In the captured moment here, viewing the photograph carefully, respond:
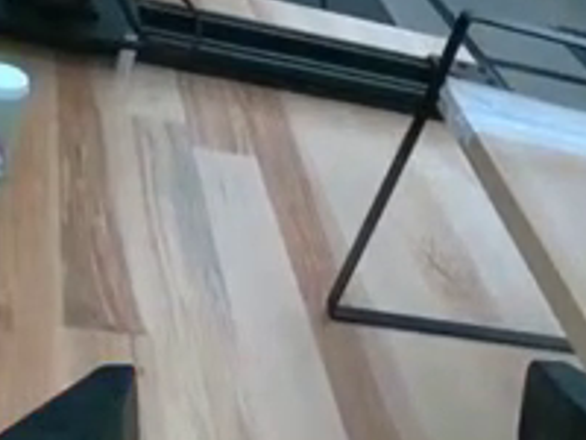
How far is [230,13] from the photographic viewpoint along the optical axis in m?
0.784

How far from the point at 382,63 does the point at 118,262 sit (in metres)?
0.379

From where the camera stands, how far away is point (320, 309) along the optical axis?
0.519 metres

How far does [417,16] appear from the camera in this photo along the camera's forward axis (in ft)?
11.028

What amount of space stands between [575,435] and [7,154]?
47.3cm

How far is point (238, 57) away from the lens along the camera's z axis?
71.3 centimetres

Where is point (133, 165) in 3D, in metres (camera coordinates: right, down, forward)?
(-0.099, -0.033, 0.573)

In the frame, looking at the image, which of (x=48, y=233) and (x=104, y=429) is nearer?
(x=104, y=429)

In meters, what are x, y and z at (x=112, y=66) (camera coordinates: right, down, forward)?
(-0.129, -0.109, 0.667)

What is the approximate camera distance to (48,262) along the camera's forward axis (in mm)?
474

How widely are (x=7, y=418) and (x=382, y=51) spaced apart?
1.724ft

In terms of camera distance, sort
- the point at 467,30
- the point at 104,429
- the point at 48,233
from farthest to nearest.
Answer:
1. the point at 48,233
2. the point at 467,30
3. the point at 104,429

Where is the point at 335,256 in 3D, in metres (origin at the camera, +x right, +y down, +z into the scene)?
(0.024, 0.022, 0.568)

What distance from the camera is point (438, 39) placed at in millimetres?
915

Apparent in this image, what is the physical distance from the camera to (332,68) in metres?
0.758

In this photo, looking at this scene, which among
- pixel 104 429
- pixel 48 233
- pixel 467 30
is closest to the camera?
pixel 104 429

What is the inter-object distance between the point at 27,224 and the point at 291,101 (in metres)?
0.281

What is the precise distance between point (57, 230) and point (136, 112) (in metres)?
0.151

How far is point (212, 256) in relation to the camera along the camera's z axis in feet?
1.725

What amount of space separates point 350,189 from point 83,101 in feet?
0.614

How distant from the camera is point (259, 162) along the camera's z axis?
2.063 ft
